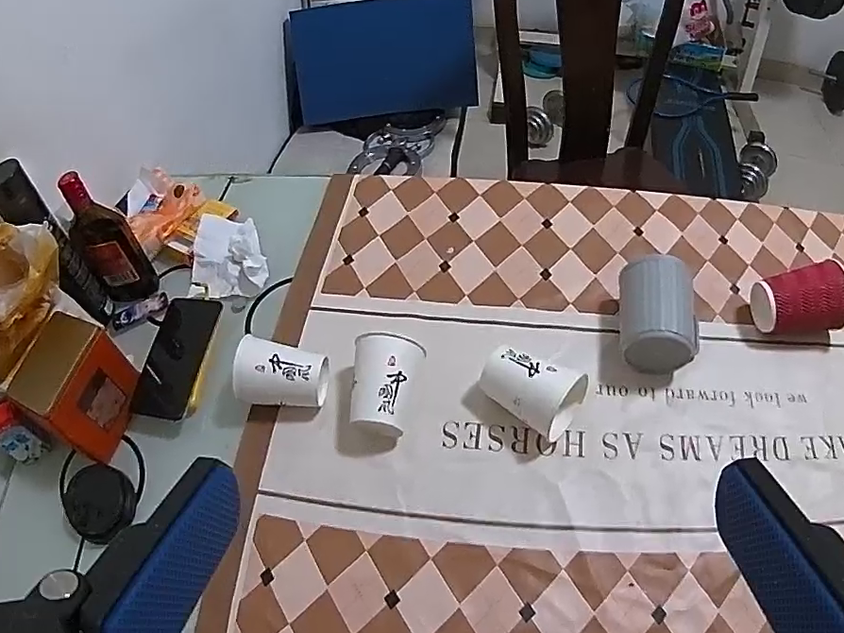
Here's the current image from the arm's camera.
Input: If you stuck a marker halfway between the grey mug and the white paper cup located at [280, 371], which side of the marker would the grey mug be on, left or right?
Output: Right.
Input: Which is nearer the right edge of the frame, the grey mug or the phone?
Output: The grey mug.
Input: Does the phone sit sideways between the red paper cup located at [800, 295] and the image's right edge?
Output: No.
